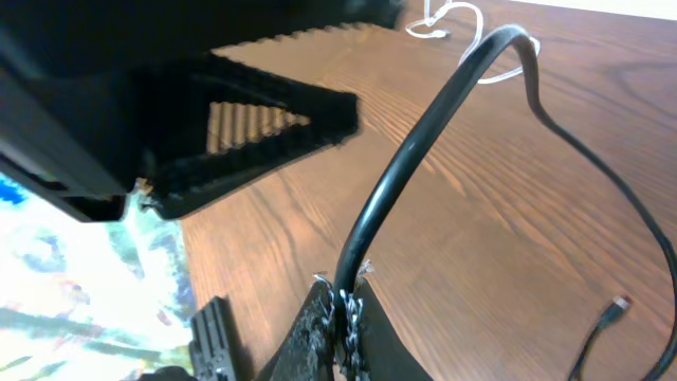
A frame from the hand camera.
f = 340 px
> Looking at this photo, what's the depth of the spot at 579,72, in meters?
0.462 m or so.
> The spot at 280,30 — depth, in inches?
2.5 in.
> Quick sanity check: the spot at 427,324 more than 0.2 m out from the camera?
Yep.
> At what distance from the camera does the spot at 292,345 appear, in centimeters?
Its depth is about 6.2 cm.
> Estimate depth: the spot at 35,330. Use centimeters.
About 87.5 cm from the camera.
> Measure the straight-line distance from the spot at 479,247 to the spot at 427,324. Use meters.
Around 0.109 m, point to point.
